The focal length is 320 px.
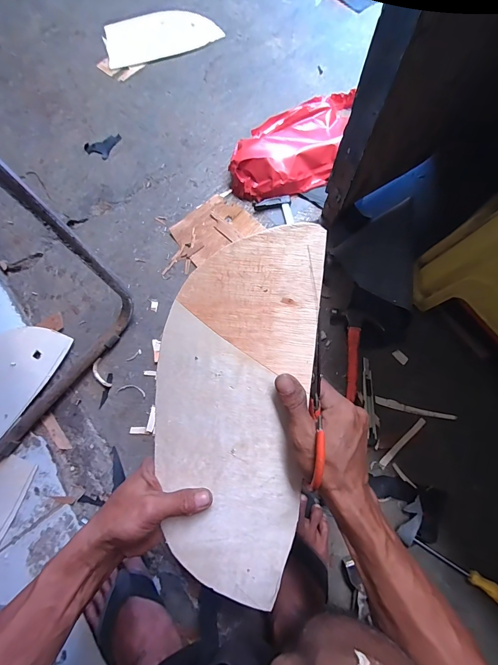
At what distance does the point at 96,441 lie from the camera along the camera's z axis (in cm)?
59.1

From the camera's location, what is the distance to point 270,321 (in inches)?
12.17

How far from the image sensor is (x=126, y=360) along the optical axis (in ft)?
2.051

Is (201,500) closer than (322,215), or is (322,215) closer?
(201,500)

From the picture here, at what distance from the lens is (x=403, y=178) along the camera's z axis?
27.27 inches

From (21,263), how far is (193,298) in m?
0.571

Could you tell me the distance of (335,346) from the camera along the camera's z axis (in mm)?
611

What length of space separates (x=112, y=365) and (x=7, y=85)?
73.7cm

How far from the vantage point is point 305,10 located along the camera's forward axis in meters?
0.807

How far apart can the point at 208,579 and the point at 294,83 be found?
0.958 meters

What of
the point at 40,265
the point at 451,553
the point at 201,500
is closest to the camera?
the point at 201,500

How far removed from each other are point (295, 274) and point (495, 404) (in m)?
0.508

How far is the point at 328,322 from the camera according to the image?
0.618 meters

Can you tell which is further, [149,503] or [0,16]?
[0,16]

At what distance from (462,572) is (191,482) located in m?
0.495

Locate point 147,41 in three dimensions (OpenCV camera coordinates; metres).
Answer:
(-0.243, -0.701, 0.799)

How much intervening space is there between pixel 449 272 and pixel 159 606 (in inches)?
26.81

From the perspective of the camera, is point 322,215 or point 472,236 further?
point 322,215

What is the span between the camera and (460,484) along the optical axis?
1.808 feet

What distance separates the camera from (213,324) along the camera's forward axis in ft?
1.031

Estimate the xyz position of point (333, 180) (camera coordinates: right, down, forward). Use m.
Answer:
(0.152, -0.274, 0.584)

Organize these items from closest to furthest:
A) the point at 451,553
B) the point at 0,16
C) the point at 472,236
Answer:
the point at 472,236 → the point at 451,553 → the point at 0,16

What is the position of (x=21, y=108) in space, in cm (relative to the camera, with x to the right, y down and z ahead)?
(-53.0, -52.0, 77.7)
